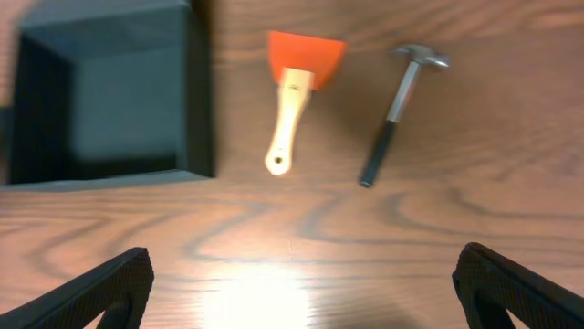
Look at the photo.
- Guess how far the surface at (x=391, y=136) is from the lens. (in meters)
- Approximately 0.345 meters.
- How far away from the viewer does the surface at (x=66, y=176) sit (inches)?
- Approximately 14.6 inches.
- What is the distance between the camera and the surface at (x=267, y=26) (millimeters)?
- Approximately 387 millimeters.
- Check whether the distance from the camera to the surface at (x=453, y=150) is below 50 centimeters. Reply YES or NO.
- YES.
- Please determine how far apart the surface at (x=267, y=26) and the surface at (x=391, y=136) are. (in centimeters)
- Approximately 21.4 centimeters.
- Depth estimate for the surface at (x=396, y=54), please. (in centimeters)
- Approximately 36.5 centimeters.
